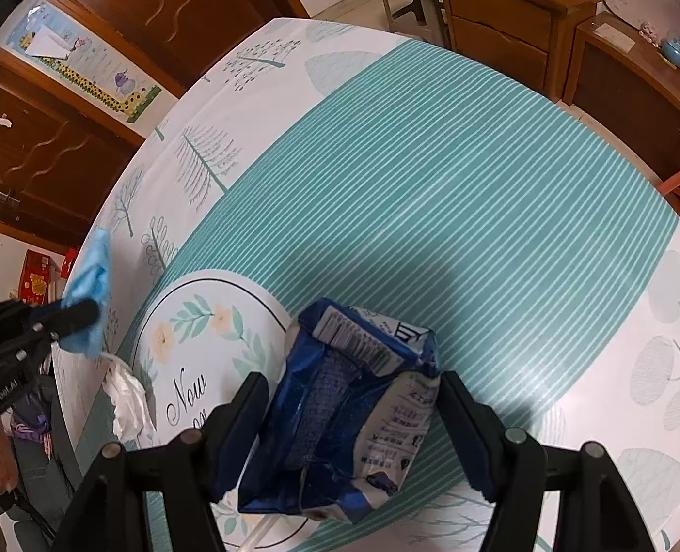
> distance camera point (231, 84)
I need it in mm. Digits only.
254
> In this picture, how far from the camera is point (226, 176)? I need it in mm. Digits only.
206
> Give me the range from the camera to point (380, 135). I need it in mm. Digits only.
163
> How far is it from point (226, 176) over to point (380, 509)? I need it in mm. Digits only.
236
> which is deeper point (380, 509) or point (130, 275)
point (130, 275)
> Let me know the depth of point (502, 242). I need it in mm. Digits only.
122
